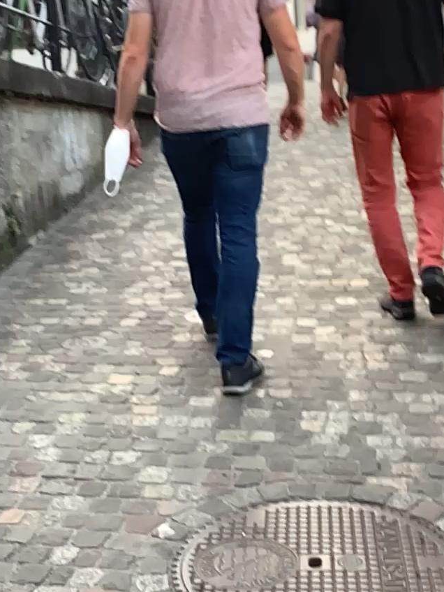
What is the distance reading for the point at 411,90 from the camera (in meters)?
4.49

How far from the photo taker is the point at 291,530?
3.01m

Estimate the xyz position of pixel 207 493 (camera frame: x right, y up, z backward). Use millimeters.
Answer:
(-42, -576, -3245)

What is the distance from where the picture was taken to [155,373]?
13.9 feet

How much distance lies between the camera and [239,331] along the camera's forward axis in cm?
411

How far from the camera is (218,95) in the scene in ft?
12.7

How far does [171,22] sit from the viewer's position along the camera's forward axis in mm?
3821

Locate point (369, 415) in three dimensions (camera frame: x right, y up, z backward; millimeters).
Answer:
(494, -398, -3743)

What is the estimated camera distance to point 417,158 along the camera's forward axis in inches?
177

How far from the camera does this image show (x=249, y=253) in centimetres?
412

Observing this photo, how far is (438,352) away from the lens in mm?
4280

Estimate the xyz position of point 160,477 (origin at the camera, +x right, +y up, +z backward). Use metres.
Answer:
(-0.19, -0.55, -3.36)
